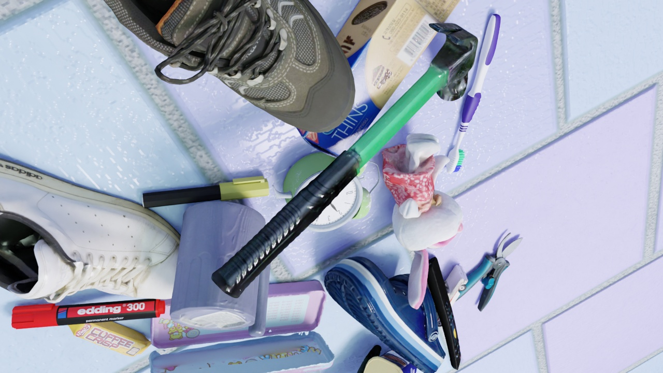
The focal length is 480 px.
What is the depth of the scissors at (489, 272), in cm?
71.6
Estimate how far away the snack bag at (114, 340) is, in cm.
53.6
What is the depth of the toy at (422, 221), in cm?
54.6
